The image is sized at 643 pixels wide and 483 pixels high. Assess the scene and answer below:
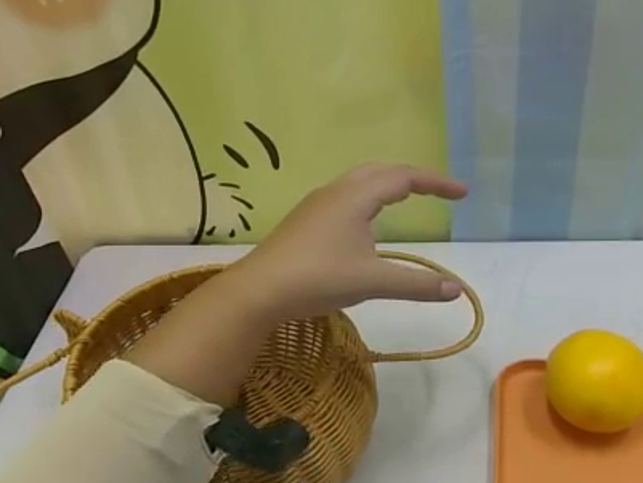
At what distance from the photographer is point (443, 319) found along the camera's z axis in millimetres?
710

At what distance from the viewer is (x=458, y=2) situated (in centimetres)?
61.0

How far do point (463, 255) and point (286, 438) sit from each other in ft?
1.301

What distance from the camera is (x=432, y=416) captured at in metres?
0.610

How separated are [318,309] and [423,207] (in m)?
0.386

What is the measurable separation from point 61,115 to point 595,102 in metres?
0.495

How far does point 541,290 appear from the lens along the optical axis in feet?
2.310

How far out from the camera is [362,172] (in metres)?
0.477

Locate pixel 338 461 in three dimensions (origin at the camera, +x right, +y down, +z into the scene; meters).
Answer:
(0.012, 0.166, 0.497)

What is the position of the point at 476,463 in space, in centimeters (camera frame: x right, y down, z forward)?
(12.0, 19.1, 57.0)

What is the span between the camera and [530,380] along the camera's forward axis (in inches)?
24.46

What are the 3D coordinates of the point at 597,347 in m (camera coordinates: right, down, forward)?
(0.211, 0.090, 0.569)

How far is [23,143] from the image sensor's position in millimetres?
745

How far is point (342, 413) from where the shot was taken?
0.495 m

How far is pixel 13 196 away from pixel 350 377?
0.426 metres

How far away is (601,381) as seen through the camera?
55.4 centimetres
